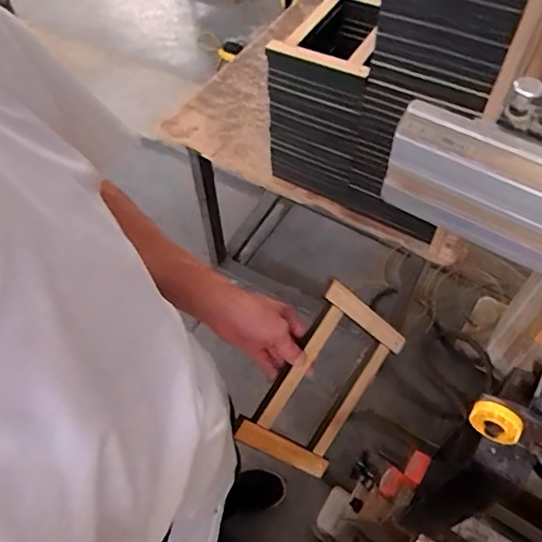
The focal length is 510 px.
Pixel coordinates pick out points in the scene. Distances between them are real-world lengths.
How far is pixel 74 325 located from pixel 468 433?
0.738 metres

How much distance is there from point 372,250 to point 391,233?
3.031 feet

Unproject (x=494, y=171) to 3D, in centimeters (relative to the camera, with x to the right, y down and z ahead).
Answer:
(15.5, -6.9, 35.2)

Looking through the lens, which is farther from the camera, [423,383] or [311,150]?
[423,383]

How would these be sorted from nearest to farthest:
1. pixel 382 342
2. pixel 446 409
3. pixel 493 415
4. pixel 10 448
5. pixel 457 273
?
1. pixel 10 448
2. pixel 493 415
3. pixel 382 342
4. pixel 446 409
5. pixel 457 273

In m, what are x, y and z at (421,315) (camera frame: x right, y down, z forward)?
(0.504, 0.150, 1.692)

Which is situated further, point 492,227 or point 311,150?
point 311,150

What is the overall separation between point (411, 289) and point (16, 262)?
5.695 feet

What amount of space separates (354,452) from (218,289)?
108.9cm

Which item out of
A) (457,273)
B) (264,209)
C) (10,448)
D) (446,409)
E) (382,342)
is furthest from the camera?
(264,209)

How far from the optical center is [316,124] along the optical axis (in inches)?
37.99

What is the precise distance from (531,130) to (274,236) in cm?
169.3

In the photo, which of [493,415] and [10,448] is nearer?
[10,448]

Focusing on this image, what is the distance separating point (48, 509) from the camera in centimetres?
23.8

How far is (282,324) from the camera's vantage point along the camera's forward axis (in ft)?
2.026

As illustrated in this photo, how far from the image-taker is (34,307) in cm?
23.3

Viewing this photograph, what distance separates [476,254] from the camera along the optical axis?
1853mm

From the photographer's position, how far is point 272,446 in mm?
660

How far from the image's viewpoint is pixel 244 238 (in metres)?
2.166

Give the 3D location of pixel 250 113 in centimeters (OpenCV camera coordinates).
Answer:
(-5.3, -40.9, 131.5)

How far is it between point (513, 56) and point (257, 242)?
144.9 centimetres

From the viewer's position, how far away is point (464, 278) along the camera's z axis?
1.879 m

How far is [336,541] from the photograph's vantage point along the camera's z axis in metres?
1.327
